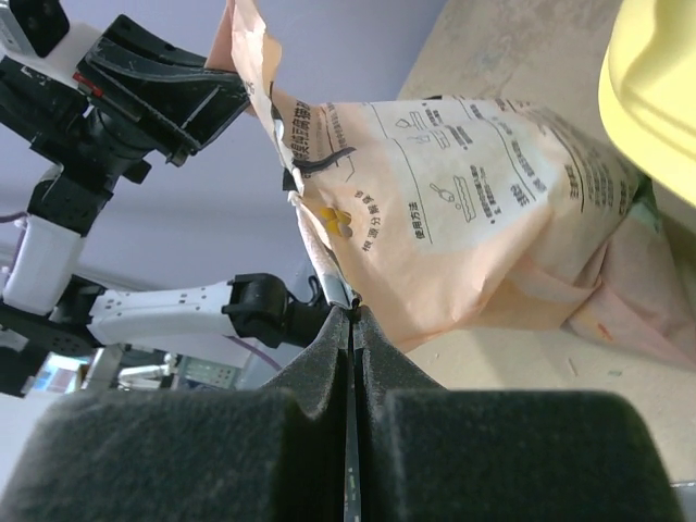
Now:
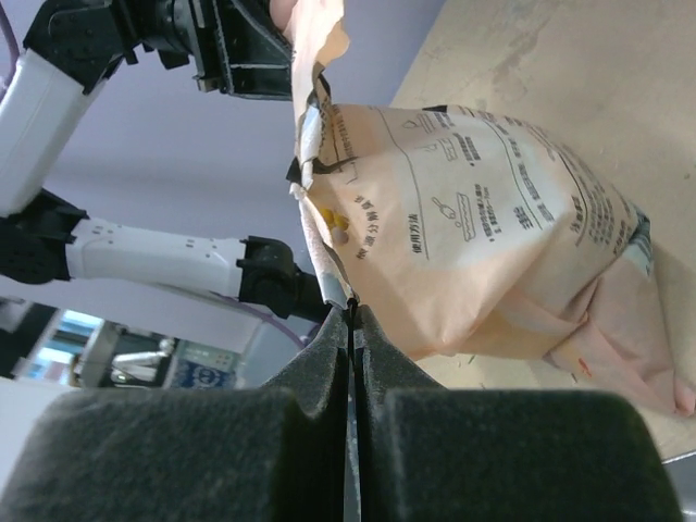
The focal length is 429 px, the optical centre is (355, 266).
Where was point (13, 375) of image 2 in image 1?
[23, 394]
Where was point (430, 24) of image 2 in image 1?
[413, 60]
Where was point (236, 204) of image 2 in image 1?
[232, 231]
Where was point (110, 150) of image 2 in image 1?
hidden
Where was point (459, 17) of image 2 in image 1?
[438, 59]
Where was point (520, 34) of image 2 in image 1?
[488, 86]
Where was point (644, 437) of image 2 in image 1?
on the gripper
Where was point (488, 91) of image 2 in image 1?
hidden
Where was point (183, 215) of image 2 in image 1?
[182, 242]
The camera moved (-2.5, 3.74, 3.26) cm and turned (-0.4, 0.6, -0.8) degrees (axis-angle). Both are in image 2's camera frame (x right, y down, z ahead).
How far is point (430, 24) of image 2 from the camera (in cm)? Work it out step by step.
In image 1: (413, 60)
Lens distortion: small
Corrected for the turn = (413, 60) rotated by (0.4, -0.6, 0.8) degrees = (412, 57)
Shift in y = 57 - 24 = 33 px
Pixels from centre = 57 - 266 = -209 px
Depth = (focal length * move down - pixels from centre * move ahead) / shift = (429 * 3.74 - (-209) * 3.26) / 33 = (1604.46 - (-681.34)) / 33 = 2285.8 / 33 = 69.3 cm
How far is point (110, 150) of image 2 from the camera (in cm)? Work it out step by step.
In image 1: hidden, so can't triangulate
Depth ≈ 72.2 cm
